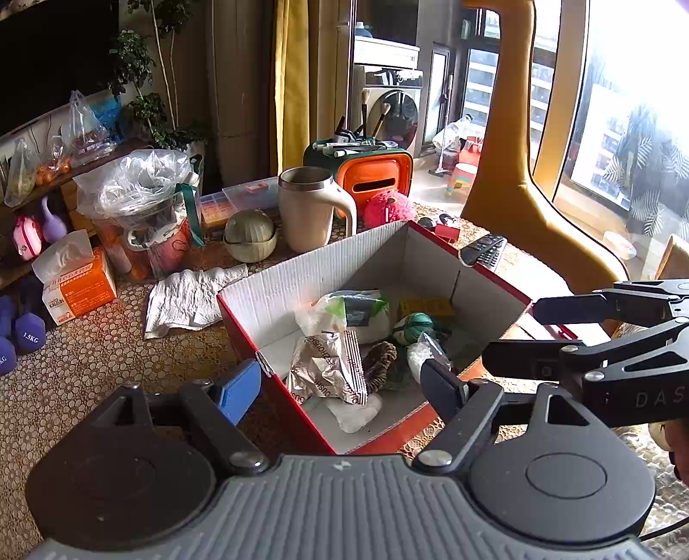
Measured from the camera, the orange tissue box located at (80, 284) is 38.8 centimeters away.
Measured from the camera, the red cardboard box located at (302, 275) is 37.6 centimeters away.
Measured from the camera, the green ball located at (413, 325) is 34.9 centimeters away.
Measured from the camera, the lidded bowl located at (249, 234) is 48.3 centimeters away.
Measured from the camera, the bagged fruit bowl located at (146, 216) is 42.9 centimeters away.
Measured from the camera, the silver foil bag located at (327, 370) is 30.6 centimeters away.
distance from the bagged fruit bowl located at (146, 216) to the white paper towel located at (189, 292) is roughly 14.1 centimeters
